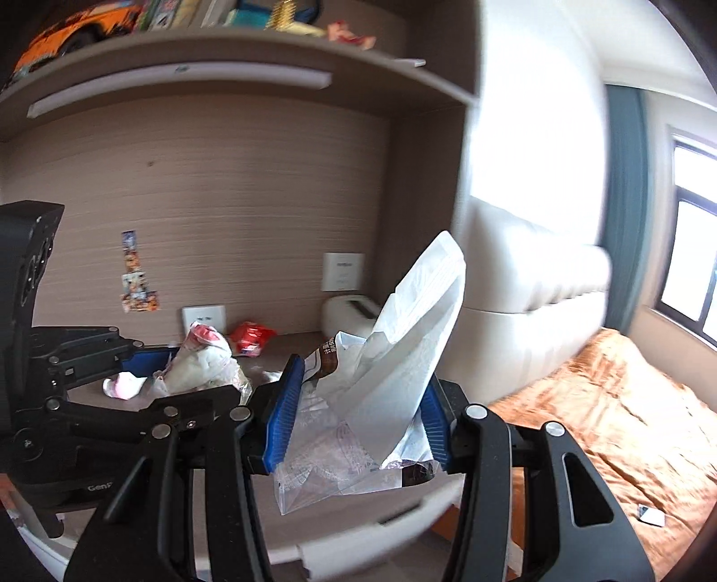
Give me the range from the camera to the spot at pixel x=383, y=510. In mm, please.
251 millimetres.

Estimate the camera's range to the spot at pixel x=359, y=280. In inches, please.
24.9 inches.

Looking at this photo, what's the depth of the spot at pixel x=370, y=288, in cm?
64.0 centimetres.

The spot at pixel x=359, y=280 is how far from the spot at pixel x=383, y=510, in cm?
47.8 centimetres.

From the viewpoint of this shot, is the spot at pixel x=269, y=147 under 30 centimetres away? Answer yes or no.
No.

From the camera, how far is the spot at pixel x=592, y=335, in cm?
119.5 centimetres.

